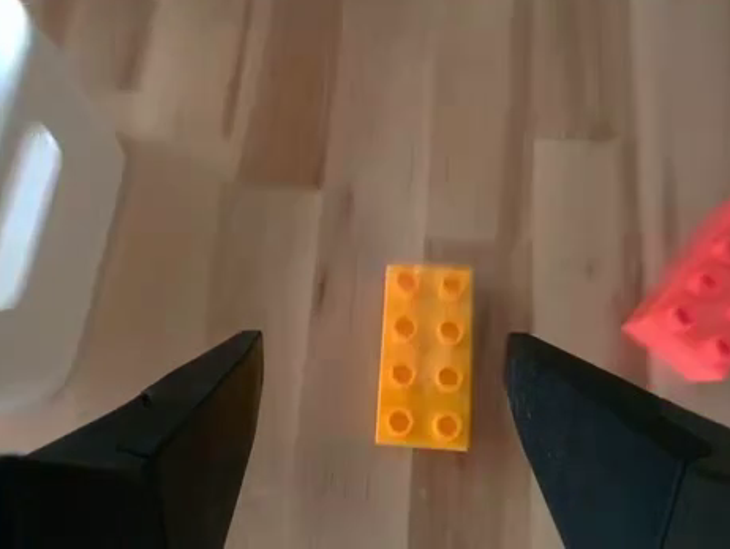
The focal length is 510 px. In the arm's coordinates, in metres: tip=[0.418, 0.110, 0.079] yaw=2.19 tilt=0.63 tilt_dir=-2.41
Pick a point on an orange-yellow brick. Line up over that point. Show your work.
Orange-yellow brick: pixel (425, 356)
Where the gripper would land: (394, 380)
Offset right in the image ≈ 0.011 m
Offset up in the image ≈ 0.008 m
Image right, in the arm's axes = (cos(yaw), sin(yaw)) = (cos(2.19), sin(2.19)) = (-0.580, 0.814)
Image up, in the arm's axes = (-sin(yaw), cos(yaw)) = (-0.814, -0.580)
Move = offset right × image right + offset up × image up = 0.011 × (-0.580, 0.814) + 0.008 × (-0.814, -0.580) = (-0.013, 0.004) m
New position = tip + move = (0.418, 0.110) + (-0.013, 0.004) = (0.405, 0.114) m
Length of the move = √((-0.013)² + 0.004²) = 0.014 m
Lined up before moving (within 0.02 m)? 0.014 < 0.02, so yes
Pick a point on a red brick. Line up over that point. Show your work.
Red brick: pixel (722, 288)
Where the gripper would land: (394, 380)
Offset right in the image ≈ 0.113 m
Offset up in the image ≈ 0.030 m
Image right, in the arm's axes = (cos(yaw), sin(yaw)) = (cos(2.19), sin(2.19)) = (-0.580, 0.814)
Image up, in the arm's axes = (-sin(yaw), cos(yaw)) = (-0.814, -0.580)
Move = offset right × image right + offset up × image up = 0.113 × (-0.580, 0.814) + 0.030 × (-0.814, -0.580) = (-0.090, 0.075) m
New position = tip + move = (0.418, 0.110) + (-0.090, 0.075) = (0.328, 0.185) m
Length of the move = √((-0.090)² + 0.075²) = 0.117 m
Lined up before moving (within 0.02 m)? 0.117 ≥ 0.02, so no
